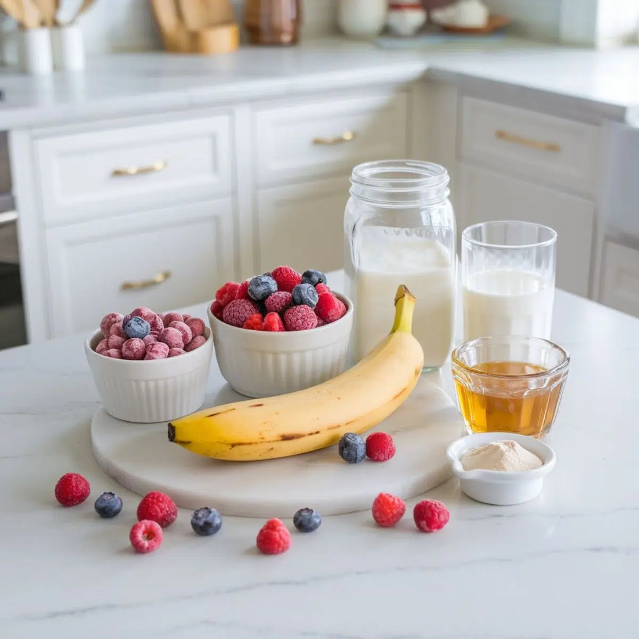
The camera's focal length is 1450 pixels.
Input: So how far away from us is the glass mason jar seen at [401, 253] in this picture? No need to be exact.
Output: About 115 centimetres.
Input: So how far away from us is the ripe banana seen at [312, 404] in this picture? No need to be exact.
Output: About 101 centimetres.
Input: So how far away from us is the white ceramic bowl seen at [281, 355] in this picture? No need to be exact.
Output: About 106 centimetres.
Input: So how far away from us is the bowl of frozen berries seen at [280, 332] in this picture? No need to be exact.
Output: About 105 centimetres.
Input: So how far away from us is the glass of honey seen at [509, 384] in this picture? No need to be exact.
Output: About 101 centimetres.
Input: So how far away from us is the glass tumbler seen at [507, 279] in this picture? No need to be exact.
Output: About 114 centimetres.
